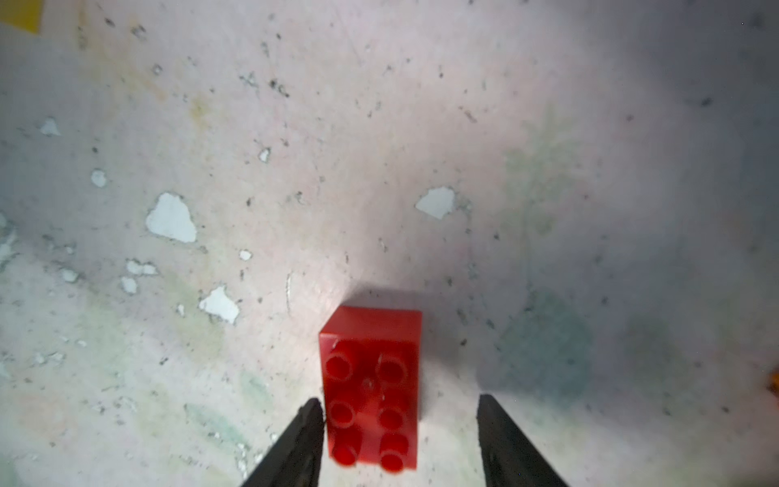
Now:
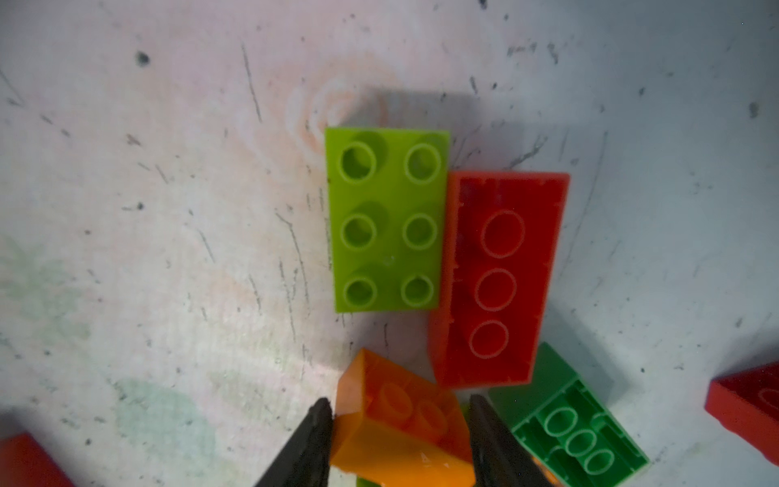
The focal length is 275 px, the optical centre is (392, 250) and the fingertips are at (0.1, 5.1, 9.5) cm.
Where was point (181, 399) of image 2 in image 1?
[583, 333]
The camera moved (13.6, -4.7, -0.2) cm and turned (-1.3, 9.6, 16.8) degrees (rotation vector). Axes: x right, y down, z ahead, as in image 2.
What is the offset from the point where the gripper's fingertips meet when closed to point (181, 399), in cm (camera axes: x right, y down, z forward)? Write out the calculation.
Match in image 1: (583, 333)
Lens distortion: small
Corrected for the turn = (583, 333) rotated by (1.3, -9.6, -16.8) degrees = (534, 272)
Disparity in x = 534 - 181 = 353 px
Pixels from centre = 534 - 392 = 142 px
Depth = (focal length × move right - pixels from centre × move ahead) / disparity = (275 × 13.6 - 142 × (-0.2)) / 353 = (3740 - (-28.4)) / 353 = 3768.4 / 353 = 10.7 cm
Right of the camera ≈ -8.3 cm
Down from the camera ≈ 5.4 cm
From the fingertips = (right, down, depth) - fingertips = (-8.3, 5.4, 10.7) - (0.1, 5.1, 9.5) = (-8.4, 0.3, 1.2) cm
Between the fingers? no
